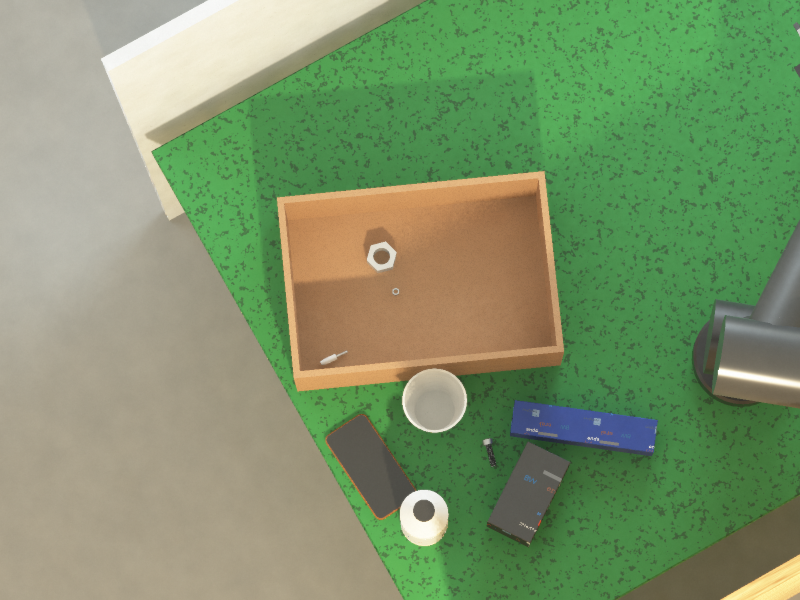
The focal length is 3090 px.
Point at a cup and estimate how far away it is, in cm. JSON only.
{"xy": [434, 400], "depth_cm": 442.8}
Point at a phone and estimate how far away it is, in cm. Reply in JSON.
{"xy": [370, 466], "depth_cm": 440.7}
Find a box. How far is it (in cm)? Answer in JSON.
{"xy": [528, 494], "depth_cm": 434.4}
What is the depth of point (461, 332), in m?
4.45
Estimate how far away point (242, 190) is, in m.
4.49
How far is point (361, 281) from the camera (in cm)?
446.1
